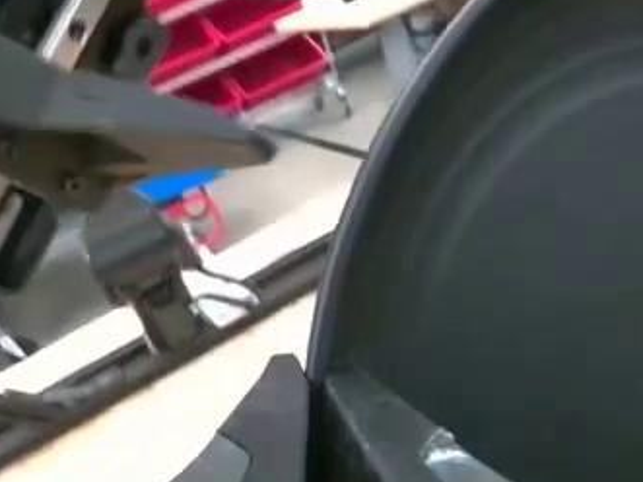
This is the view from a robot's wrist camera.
From the viewpoint of this photo, the spot at pixel (57, 420) is 544 mm away.
The estimated depth of the spot at pixel (544, 282) from the camera is 142 mm.
In this image, the depth of the spot at pixel (30, 403) is roughly 537 mm.
The distance from the camera to the spot at pixel (399, 53) comes out to 2480 mm.
The distance between the lens and the spot at pixel (585, 26) is 136 mm.
